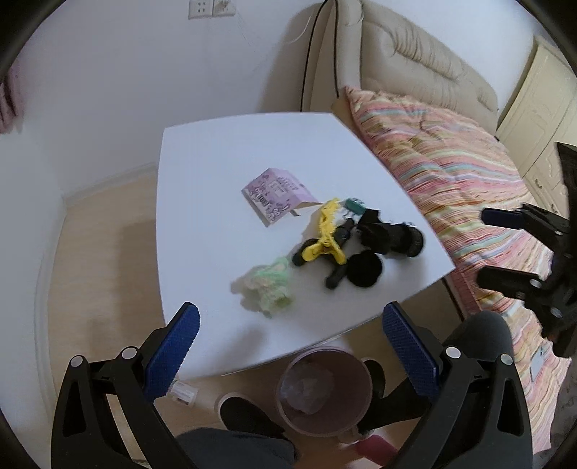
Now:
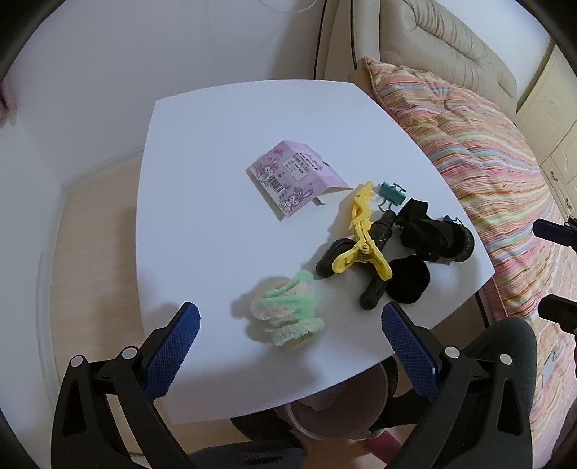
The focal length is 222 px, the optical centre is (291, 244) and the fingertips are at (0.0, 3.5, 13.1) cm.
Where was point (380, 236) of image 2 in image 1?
[341, 236]
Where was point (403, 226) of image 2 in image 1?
[361, 230]
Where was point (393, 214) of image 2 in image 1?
[354, 221]
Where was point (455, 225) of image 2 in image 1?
[406, 227]
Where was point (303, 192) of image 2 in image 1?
[283, 206]
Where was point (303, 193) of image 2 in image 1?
[283, 207]
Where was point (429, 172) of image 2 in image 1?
[392, 189]
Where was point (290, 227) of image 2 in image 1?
[273, 231]
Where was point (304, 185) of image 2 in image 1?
[284, 201]
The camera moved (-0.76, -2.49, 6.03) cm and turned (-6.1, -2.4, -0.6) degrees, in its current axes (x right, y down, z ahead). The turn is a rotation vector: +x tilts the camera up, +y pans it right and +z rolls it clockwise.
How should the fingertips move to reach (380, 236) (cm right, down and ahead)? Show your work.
Match in image 1: (341, 236)
Lens distortion: too large to triangulate
Depth by eye ≈ 16.0 cm
Right of the camera ≈ 6.8 cm
Down from the camera ≈ -0.7 cm
Offset = (right, down, depth) - fingertips = (6.8, -0.7, 16.0) - (0.0, 3.5, 13.1) = (6.8, -4.2, 2.9) cm
If I closed now, would that point be between the fingertips? no
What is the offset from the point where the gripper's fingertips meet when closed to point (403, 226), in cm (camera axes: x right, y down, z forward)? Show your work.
Match in image 1: (361, 230)
Lens distortion: too large to triangulate
Depth by eye ≈ 16.8 cm
Right of the camera ≈ 9.4 cm
Down from the camera ≈ -1.5 cm
Offset = (right, down, depth) - fingertips = (9.4, -1.5, 16.8) - (0.0, 3.5, 13.1) = (9.4, -5.0, 3.7) cm
If I closed now, would that point be between the fingertips? no
